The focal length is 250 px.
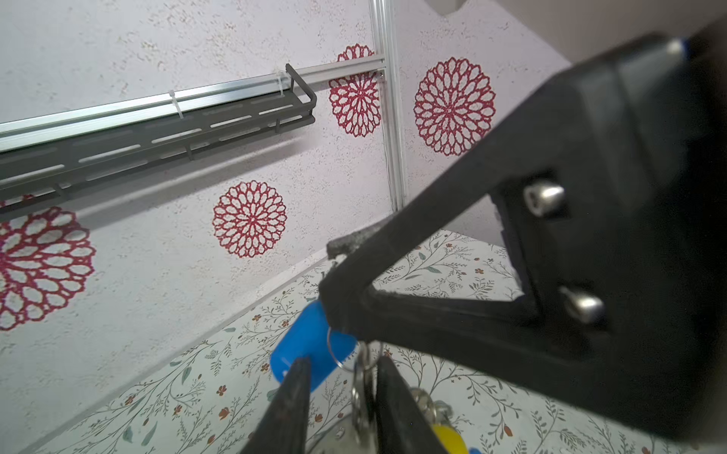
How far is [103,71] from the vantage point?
38.8cm

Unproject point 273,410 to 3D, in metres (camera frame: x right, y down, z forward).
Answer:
(-0.019, 0.047, 0.069)

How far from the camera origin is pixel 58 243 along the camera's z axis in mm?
405

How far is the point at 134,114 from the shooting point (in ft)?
1.315

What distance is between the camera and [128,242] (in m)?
0.460

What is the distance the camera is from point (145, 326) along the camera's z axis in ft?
1.658

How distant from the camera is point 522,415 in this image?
31.5cm

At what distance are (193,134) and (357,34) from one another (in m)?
0.478

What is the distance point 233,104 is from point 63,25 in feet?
0.752

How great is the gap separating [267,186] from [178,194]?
0.175 metres

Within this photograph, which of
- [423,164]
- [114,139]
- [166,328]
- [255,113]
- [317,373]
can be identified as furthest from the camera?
[423,164]

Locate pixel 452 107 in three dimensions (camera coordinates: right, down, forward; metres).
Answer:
(0.266, -0.263, 0.609)

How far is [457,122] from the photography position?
0.615 meters

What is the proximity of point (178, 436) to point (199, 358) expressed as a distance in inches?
5.13

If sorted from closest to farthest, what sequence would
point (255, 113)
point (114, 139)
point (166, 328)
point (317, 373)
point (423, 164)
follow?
point (317, 373)
point (114, 139)
point (255, 113)
point (166, 328)
point (423, 164)

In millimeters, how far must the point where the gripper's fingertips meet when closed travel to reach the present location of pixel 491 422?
341

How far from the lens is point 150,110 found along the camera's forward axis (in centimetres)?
41.2

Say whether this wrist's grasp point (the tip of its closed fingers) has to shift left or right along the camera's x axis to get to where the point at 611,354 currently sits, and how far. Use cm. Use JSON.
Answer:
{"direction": "right", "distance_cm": 4.9}

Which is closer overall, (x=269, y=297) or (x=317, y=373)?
(x=317, y=373)

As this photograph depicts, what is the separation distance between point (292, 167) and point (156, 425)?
508mm

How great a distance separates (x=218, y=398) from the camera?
41.6 centimetres

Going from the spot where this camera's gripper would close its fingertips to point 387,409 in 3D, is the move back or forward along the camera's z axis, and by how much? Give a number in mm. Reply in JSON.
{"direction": "back", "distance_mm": 22}

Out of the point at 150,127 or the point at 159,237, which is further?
the point at 159,237

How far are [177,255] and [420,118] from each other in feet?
2.151

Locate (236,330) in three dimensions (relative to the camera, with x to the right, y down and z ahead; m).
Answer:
(-0.220, 0.207, 0.534)

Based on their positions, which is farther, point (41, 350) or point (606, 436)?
point (41, 350)

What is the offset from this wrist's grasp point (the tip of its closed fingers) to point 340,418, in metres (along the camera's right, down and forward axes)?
(0.000, 0.201, 0.259)
